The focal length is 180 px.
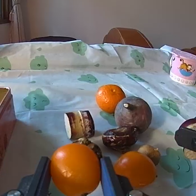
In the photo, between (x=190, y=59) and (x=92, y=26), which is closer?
(x=190, y=59)

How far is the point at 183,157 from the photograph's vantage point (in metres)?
0.192

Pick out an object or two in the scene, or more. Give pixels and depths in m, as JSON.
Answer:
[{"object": "round table", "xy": [51, 71], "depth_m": 0.399}, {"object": "pink cartoon cup", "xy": [185, 71], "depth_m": 0.451}, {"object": "tangerine", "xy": [109, 98], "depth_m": 0.255}, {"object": "round brown fruit", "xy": [133, 114], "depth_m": 0.204}]

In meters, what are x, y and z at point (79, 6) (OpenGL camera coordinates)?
(-0.221, 1.347, -2.284)

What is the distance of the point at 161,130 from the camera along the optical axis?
0.241 m

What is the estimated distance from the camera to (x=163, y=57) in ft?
1.840

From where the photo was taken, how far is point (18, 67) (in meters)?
0.395

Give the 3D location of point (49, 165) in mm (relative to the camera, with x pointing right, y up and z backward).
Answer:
(-31, -43, -104)

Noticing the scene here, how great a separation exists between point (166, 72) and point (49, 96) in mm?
397

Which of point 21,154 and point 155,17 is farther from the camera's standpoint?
point 155,17

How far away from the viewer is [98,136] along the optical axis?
0.214m

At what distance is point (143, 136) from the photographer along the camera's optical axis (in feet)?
0.736

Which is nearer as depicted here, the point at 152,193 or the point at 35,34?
the point at 152,193

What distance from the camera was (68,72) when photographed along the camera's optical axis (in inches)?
16.14

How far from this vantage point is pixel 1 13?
6.075 ft

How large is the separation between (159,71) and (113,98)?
1.093 feet

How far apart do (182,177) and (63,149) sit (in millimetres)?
140

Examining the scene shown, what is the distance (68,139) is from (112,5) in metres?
2.534
